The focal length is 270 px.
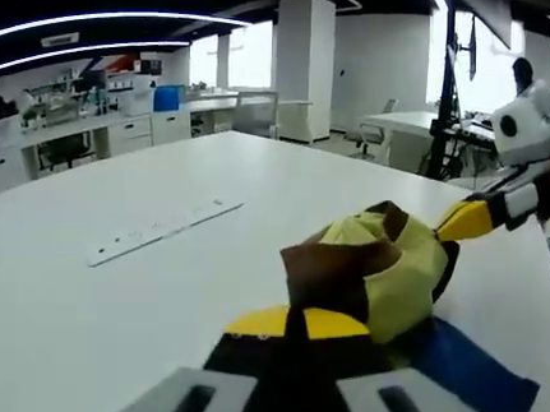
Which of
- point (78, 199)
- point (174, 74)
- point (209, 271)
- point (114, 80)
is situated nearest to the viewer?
point (209, 271)

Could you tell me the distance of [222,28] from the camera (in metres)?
5.454

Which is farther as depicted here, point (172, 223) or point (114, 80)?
point (114, 80)

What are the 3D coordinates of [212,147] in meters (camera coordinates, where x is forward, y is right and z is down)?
(0.900, -0.218, -0.201)

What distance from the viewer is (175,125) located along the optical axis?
7.363 feet

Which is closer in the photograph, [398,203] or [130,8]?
[398,203]

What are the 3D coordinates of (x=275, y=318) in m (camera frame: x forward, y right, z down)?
(0.106, 0.000, 0.047)

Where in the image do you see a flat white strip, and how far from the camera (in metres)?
(163, 231), 0.405 metres

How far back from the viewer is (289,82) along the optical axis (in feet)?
13.830

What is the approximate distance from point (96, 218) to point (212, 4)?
547.4 cm

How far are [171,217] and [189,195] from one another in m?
0.092

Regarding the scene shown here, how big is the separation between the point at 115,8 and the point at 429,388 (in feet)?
18.013

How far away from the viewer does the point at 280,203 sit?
1.671ft

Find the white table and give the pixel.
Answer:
(64, 315)

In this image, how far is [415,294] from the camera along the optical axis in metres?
0.155

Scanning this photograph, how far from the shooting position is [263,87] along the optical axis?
17.405ft

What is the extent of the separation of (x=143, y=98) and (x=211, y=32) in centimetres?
500.7

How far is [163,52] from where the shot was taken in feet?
19.229

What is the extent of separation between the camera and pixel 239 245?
38.2 cm
